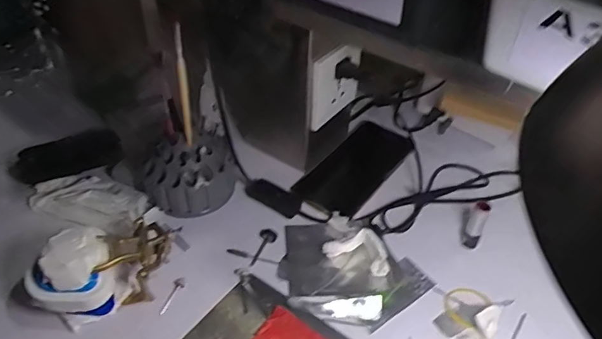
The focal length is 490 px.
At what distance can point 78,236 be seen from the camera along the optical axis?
426mm

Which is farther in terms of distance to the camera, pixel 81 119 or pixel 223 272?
pixel 81 119

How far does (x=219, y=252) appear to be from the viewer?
0.503 m

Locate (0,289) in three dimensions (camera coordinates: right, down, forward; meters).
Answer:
(-0.288, 0.115, 0.475)

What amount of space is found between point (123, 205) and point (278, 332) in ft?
0.731

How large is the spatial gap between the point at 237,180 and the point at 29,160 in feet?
0.810

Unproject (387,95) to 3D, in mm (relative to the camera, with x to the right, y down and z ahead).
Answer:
(124, -105, 698)

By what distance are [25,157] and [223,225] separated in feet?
0.834

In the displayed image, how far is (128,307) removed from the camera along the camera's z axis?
1.496 feet

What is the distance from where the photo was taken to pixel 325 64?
19.96 inches

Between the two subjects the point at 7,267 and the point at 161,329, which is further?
the point at 7,267

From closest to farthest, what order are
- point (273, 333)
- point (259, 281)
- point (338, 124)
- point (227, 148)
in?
point (273, 333)
point (259, 281)
point (227, 148)
point (338, 124)

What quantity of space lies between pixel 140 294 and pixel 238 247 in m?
0.105

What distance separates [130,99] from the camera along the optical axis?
0.692 metres

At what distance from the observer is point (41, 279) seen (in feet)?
1.356

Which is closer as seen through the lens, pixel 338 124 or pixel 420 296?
pixel 420 296

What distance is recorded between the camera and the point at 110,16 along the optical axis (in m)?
1.031

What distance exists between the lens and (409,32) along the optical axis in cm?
36.1

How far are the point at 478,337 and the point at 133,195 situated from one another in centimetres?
38.0

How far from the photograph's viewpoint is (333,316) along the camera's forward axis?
459 millimetres

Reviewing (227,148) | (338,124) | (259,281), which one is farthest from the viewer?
(338,124)

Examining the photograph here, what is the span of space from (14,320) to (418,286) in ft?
1.242

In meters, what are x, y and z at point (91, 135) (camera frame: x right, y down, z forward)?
(-0.251, -0.040, 0.592)
